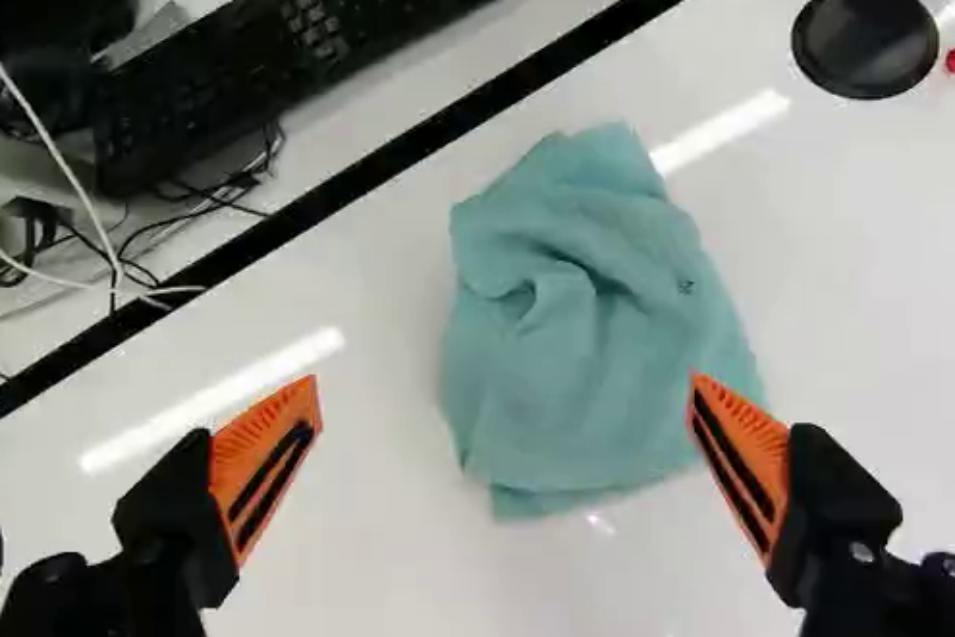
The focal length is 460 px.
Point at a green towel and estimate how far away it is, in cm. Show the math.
Location: (585, 325)
Opposite edges: (440, 373), (712, 264)
Size in pixels = sqrt((712 - 440)**2 + (373 - 264)**2) = 293 px
Actual size ~ 18.7 cm
Distance = focal length * actual size / size in pixels = 460 * 18.7 / 293 = 29.4 cm
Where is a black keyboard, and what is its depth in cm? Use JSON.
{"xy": [344, 16], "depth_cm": 36.2}
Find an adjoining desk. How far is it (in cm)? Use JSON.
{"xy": [296, 161], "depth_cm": 38.2}
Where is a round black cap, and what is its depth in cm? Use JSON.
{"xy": [865, 39], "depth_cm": 30.7}
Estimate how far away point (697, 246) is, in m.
0.283
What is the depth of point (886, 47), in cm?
30.3
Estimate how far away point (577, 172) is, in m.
0.308
